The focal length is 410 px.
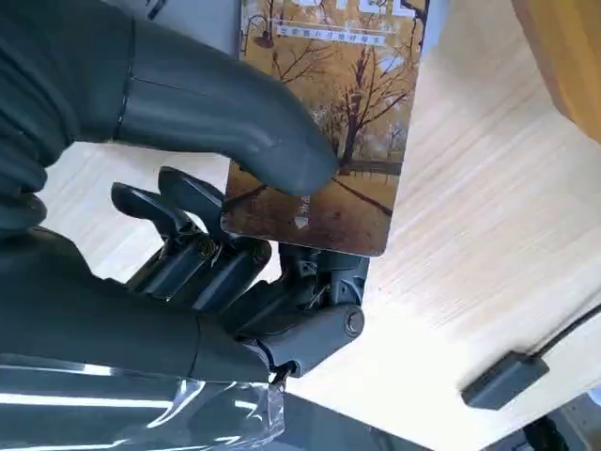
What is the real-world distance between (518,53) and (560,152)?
74 mm

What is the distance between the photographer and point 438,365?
1.180 ft

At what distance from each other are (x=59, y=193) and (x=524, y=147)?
234 millimetres

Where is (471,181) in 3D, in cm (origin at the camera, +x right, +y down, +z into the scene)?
(9.7, -2.5, 22.3)

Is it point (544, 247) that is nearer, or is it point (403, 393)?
point (544, 247)

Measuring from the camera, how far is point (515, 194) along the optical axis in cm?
23.7

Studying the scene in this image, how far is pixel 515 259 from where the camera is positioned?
278 millimetres

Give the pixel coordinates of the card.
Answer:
(331, 122)

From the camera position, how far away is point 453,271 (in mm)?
271

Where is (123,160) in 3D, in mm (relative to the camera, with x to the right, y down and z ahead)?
(-78, -29, 185)

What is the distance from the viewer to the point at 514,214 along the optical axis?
24.8 centimetres

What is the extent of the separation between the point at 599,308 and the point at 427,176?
25.7 cm

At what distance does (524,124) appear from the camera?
20.6cm

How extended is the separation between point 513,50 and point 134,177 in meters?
0.18

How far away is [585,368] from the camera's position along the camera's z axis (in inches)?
17.49

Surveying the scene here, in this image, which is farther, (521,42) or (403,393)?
(403,393)

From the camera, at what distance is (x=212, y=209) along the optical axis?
144 millimetres

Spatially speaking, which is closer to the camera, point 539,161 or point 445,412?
point 539,161
